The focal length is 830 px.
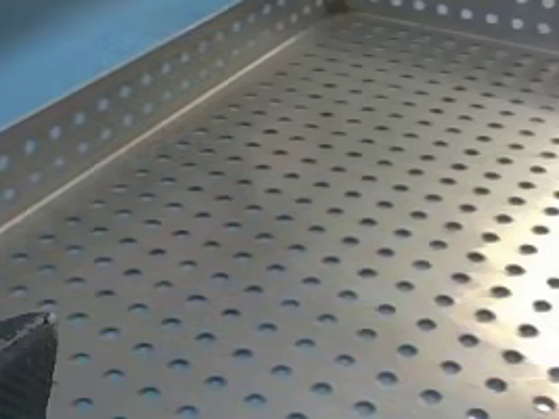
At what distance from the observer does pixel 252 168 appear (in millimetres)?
361

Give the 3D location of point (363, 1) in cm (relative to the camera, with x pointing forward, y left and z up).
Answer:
(51.3, -5.1, 12.7)

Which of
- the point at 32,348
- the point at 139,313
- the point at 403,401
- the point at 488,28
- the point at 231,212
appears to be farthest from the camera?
the point at 488,28

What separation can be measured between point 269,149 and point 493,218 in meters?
0.105

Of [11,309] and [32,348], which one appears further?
[11,309]

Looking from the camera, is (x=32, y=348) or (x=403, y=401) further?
(x=403, y=401)

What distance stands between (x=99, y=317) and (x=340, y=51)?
24.8cm

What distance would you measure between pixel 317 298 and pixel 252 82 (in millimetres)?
181

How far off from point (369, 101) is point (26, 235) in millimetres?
185

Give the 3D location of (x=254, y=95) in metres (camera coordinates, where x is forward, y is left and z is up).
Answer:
(0.425, 0.013, 0.058)

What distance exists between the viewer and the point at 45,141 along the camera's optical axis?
13.10 inches

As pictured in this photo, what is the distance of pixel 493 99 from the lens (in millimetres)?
416

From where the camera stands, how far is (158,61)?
383 mm

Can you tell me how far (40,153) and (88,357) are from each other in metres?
0.106

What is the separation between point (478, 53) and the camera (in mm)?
465

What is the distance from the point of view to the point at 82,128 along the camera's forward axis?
1.148 feet

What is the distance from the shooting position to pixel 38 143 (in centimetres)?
32.9

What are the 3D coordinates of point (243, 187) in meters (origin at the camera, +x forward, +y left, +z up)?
(0.349, 0.015, 0.009)

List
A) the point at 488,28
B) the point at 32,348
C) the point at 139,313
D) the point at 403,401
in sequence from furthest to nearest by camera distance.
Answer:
the point at 488,28, the point at 139,313, the point at 403,401, the point at 32,348

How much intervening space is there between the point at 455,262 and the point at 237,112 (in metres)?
0.151

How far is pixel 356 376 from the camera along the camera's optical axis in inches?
9.99

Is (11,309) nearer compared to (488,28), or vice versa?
(11,309)

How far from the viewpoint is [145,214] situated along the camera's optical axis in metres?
0.332
